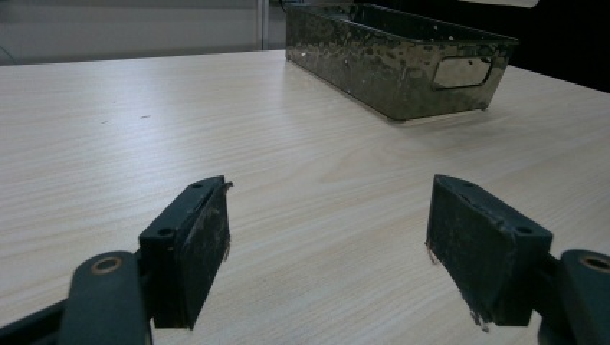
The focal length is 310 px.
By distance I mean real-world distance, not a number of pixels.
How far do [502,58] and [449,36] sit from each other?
92 millimetres

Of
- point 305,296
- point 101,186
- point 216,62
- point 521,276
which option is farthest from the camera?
point 216,62

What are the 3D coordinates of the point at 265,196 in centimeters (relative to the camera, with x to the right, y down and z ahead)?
(-2.7, 1.6, 21.2)

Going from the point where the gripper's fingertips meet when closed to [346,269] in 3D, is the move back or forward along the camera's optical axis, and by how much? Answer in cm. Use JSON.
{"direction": "forward", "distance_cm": 5.4}

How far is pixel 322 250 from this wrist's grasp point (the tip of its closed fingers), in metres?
0.073

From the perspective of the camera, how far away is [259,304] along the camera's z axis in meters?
0.146

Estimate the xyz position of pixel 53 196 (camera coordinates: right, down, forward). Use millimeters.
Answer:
(-157, 15, 194)

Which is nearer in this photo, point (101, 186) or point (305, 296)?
point (305, 296)

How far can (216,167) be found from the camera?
235 mm

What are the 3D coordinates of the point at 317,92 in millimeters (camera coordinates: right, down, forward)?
(15, -100, 391)

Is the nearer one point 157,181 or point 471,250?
point 471,250

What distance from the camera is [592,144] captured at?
33.4cm

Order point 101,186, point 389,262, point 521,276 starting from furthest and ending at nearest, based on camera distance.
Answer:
point 101,186 > point 389,262 > point 521,276

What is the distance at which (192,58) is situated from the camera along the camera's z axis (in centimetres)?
47.3

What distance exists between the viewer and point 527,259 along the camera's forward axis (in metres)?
0.068

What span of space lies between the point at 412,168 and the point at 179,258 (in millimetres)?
225

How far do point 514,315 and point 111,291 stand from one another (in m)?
0.086

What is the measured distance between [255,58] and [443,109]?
29.9 centimetres

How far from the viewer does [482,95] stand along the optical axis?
36.3 cm

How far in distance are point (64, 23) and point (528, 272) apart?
4.943 ft

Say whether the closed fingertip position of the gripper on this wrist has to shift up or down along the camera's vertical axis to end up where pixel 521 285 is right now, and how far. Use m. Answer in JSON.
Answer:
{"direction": "down", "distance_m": 0.018}

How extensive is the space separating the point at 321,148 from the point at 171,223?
0.688ft

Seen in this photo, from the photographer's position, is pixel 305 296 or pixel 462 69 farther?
pixel 462 69

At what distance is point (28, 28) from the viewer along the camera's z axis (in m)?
1.093

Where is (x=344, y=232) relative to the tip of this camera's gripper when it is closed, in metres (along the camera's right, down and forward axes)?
(0.014, 0.029, 0.077)

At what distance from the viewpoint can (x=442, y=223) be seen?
9.5 centimetres

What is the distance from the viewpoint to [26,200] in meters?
0.188
